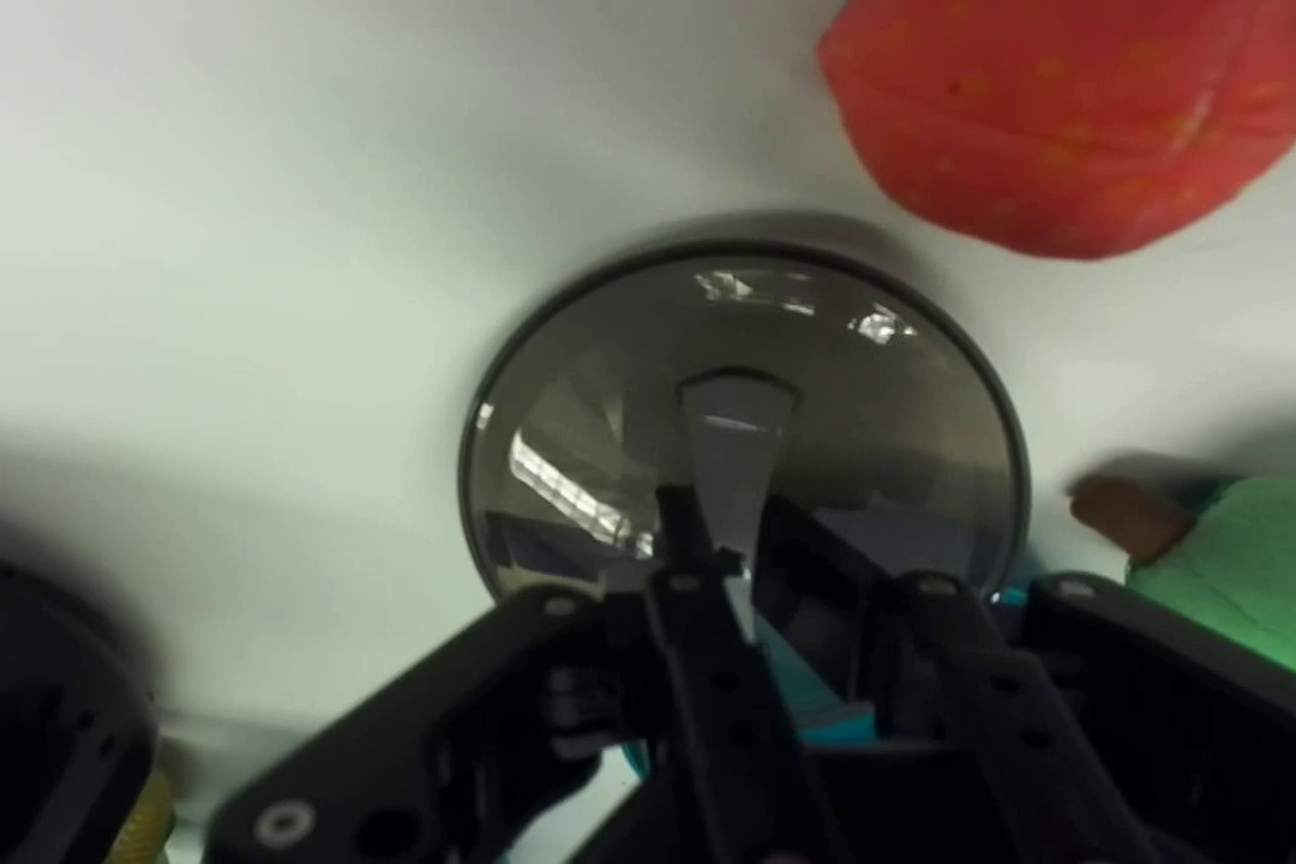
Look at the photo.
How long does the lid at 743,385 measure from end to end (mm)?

107 mm

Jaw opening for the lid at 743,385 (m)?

0.058 m

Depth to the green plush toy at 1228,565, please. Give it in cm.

17.4 cm

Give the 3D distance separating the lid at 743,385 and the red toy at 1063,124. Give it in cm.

8.1 cm

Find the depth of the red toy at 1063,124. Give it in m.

0.096 m

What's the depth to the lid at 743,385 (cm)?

17.0 cm

